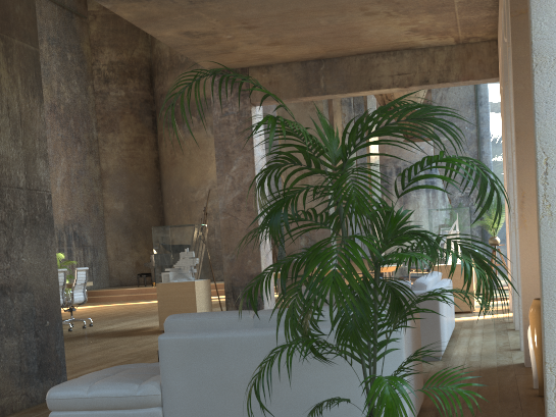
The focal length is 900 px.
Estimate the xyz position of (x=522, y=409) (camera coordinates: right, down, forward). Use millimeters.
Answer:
(1470, 1200, 5241)

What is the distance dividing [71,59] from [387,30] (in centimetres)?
1767

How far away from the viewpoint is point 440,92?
19544 millimetres

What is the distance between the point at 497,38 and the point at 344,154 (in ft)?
32.1

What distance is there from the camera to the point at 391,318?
13.0 ft

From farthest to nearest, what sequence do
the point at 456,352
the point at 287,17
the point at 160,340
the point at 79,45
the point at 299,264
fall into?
the point at 79,45
the point at 287,17
the point at 456,352
the point at 160,340
the point at 299,264

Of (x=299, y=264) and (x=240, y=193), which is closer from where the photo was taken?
(x=299, y=264)

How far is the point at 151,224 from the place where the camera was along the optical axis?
29738 mm

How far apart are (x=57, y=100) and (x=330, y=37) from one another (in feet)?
52.7

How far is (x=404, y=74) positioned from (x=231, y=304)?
4.27 meters

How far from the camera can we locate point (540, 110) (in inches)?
168

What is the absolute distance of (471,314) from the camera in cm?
1268

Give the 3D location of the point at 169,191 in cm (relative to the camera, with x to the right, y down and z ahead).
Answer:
(-345, -52, 2907)

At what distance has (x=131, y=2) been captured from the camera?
1016 cm

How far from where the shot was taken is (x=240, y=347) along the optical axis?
4.77 m

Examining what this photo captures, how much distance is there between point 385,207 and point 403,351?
103 cm

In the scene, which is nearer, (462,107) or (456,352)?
(456,352)

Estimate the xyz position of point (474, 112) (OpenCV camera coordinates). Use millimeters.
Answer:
(4184, -2008, 19357)

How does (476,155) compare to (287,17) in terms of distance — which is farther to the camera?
(476,155)

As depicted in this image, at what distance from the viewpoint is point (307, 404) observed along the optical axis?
15.3 feet

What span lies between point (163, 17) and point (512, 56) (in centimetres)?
497

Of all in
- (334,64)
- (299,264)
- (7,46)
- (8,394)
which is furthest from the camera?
(334,64)

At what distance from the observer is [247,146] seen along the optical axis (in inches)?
543
